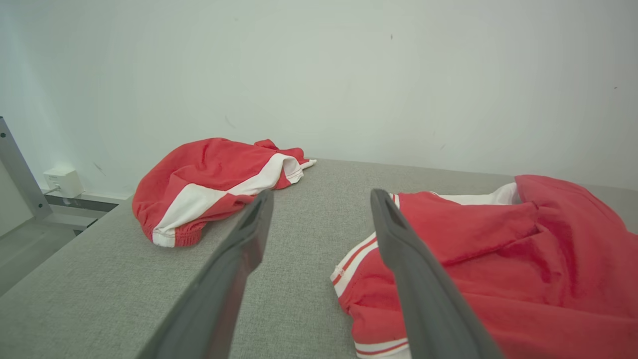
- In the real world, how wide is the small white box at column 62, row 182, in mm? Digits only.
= 76
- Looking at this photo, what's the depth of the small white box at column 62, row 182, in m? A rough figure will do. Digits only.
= 0.74
